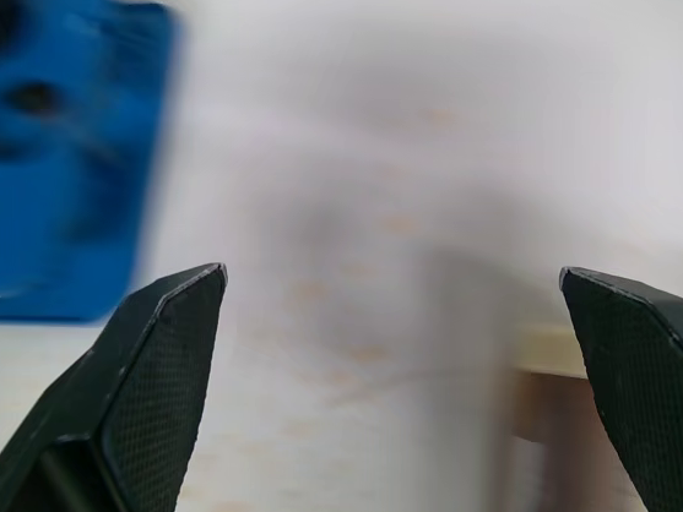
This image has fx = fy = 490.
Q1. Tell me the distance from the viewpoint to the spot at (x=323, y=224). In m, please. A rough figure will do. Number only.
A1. 0.16

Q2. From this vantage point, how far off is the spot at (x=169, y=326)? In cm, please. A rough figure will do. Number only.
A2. 7

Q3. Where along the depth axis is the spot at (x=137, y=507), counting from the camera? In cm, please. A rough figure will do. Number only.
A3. 6

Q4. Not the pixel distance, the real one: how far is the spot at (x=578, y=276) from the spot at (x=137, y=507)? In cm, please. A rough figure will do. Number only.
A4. 8

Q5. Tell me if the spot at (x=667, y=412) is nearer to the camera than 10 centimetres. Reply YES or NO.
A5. YES.

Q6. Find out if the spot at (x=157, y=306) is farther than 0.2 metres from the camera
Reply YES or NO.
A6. NO.

